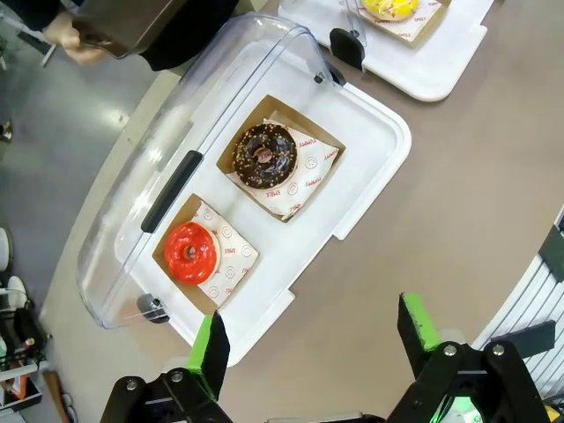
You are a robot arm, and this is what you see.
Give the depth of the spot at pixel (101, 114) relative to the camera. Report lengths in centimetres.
175.2

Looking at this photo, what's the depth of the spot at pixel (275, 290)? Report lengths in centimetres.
45.3

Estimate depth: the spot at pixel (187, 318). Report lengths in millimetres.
486

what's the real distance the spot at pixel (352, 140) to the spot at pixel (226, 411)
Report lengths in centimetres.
48.6

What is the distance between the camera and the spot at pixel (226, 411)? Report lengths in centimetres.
47.9

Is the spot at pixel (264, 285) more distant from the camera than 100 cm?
Nope

